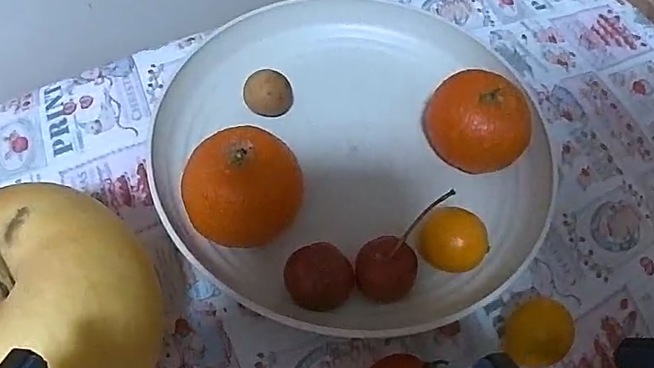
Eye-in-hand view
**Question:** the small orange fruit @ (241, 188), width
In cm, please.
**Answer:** approximately 5 centimeters

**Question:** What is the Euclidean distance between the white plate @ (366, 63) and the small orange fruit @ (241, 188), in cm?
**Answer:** approximately 12 centimeters

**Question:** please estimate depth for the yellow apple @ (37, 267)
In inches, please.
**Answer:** approximately 6 inches

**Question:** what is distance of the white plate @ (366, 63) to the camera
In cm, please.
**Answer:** approximately 27 centimeters

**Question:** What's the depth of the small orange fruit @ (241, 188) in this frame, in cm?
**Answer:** approximately 20 centimeters

